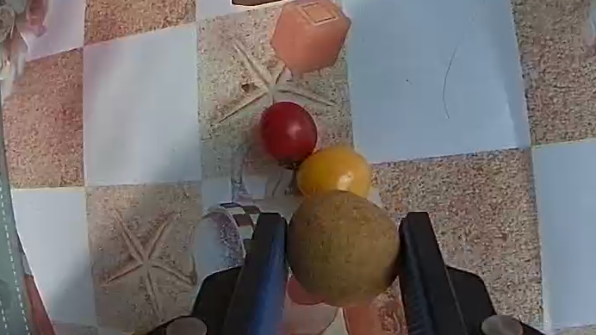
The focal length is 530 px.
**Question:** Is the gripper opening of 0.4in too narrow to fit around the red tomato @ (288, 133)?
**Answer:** Yes.

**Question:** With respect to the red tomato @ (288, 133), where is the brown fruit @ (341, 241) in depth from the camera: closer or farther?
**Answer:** Closer.

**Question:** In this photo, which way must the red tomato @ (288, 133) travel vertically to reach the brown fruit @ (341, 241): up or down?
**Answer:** Down.

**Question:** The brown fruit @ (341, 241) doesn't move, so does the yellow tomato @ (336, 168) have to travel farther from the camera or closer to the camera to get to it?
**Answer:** Closer.

